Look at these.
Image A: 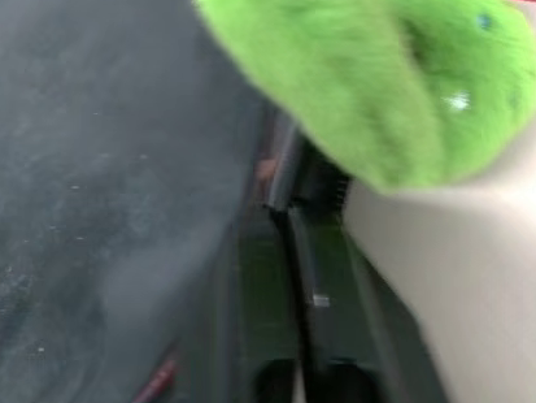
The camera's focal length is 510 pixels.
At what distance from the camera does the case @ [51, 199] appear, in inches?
4.5 inches
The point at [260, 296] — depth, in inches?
2.7 inches
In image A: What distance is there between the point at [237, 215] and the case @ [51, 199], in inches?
1.9 inches
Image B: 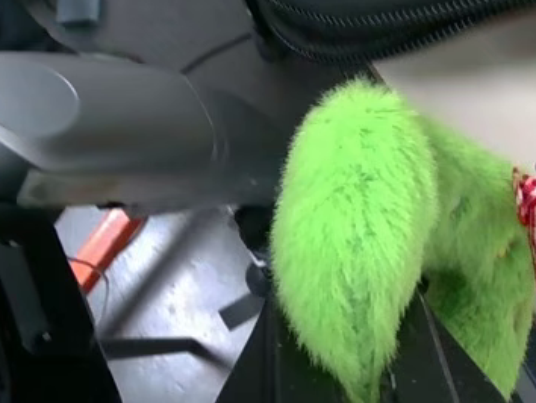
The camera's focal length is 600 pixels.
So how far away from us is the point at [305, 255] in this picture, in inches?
2.7 inches
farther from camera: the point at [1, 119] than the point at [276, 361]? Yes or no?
yes
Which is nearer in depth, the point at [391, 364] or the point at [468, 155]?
the point at [391, 364]
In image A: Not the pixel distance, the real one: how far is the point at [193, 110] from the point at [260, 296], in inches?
2.1 inches
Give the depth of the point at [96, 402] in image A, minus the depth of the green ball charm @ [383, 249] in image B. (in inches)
1.0 inches
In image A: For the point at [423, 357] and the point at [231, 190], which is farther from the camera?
the point at [231, 190]
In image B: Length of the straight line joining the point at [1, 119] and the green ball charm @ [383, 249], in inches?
10.9 inches
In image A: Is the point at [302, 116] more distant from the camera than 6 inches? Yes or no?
no
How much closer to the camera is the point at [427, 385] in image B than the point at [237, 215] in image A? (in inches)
1.2 inches
